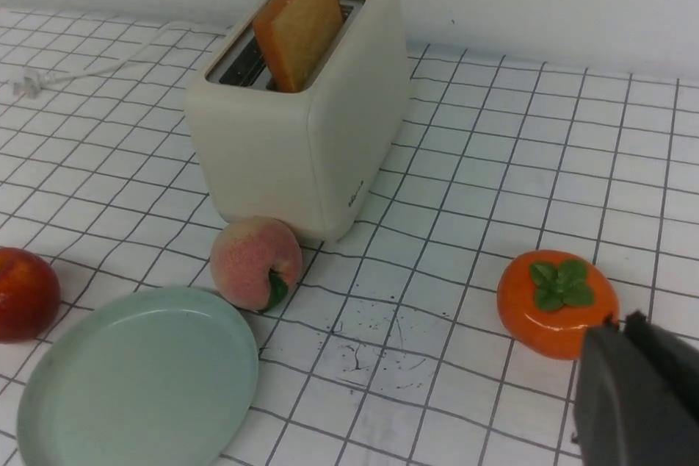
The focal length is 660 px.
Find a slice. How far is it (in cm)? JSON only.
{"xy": [299, 20], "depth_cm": 53.0}
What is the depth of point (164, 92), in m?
0.824
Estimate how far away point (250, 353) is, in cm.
53.6
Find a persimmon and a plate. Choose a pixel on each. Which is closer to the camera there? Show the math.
Persimmon: at (557, 299), depth ≈ 48.1 cm
Plate: at (136, 398), depth ≈ 53.0 cm
Comparison: 48.1 < 53.0
Closer to the camera: persimmon
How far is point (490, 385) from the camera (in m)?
0.502
